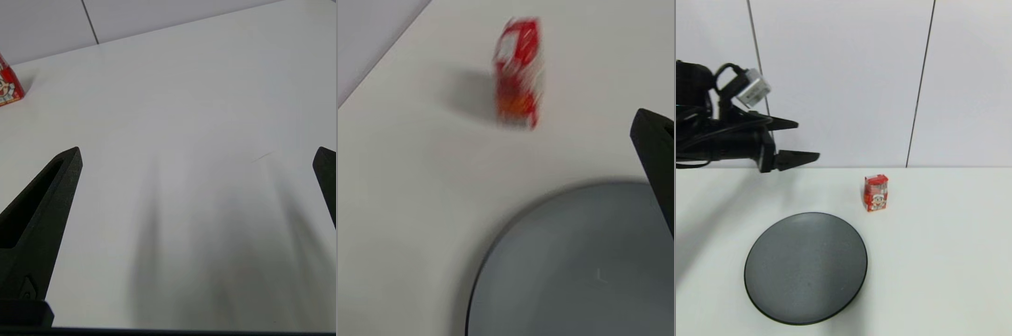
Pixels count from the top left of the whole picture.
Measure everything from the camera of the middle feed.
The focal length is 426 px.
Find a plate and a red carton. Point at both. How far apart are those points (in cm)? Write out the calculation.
Plate: at (589, 276), depth ~ 30.4 cm
Red carton: at (519, 71), depth ~ 33.8 cm
Gap across the image ~ 15.9 cm
Depth gap = 33.8 - 30.4 = 3.4 cm
Straight-line distance = sqrt(gap across the image**2 + depth gap**2) = sqrt(15.9**2 + 3.4**2) = 16.3 cm
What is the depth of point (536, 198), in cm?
35.2
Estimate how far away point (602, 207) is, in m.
0.32
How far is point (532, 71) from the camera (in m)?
0.35
